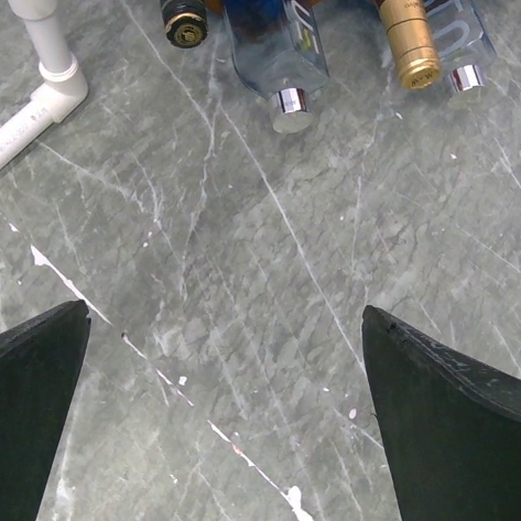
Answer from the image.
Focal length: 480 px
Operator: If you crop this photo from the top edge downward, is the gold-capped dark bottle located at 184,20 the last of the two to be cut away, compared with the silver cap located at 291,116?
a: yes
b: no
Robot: b
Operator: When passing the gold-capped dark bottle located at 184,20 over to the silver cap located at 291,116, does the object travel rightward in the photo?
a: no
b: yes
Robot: b
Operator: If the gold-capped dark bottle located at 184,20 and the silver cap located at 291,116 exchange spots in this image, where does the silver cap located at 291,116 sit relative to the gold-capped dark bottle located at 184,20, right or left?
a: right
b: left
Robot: b
